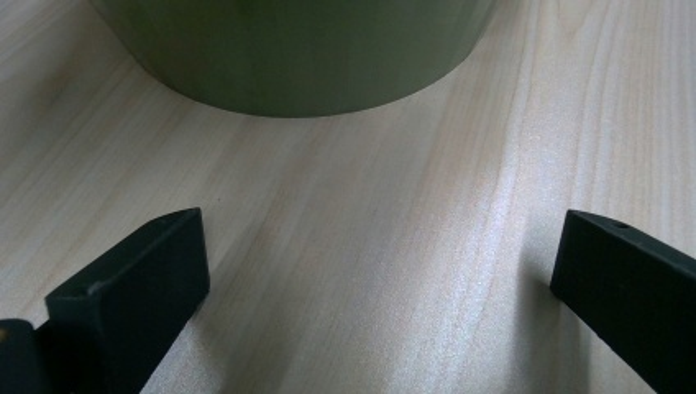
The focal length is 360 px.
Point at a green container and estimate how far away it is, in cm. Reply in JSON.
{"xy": [271, 58], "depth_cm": 10.0}
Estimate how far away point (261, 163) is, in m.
0.115
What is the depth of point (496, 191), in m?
0.110
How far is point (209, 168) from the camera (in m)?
0.114
